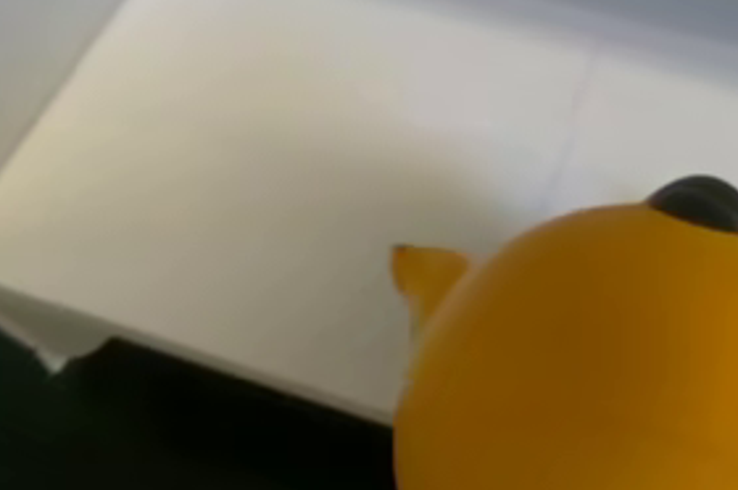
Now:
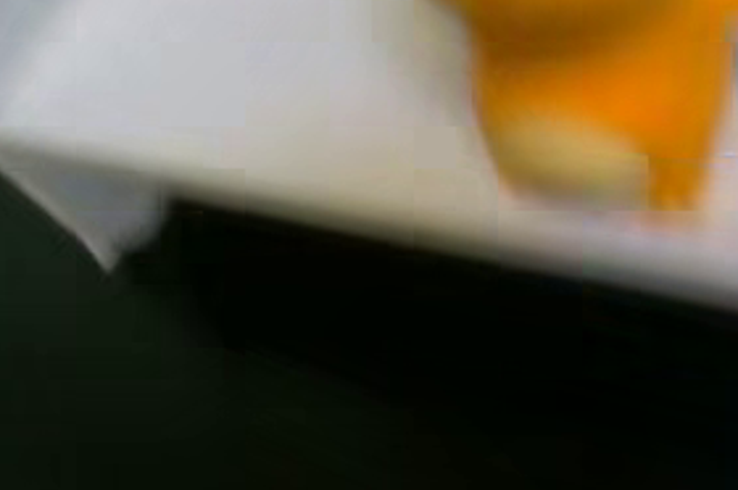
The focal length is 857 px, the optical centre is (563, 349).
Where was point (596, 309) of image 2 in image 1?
hidden
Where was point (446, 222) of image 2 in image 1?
hidden
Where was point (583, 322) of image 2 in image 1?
out of view
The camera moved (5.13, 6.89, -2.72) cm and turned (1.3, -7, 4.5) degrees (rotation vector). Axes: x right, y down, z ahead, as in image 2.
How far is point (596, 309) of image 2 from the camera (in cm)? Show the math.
In image 1: hidden, so can't triangulate
Estimated depth ≈ 33.3 cm
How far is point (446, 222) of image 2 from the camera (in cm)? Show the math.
In image 1: hidden, so can't triangulate
Estimated depth ≈ 24.9 cm
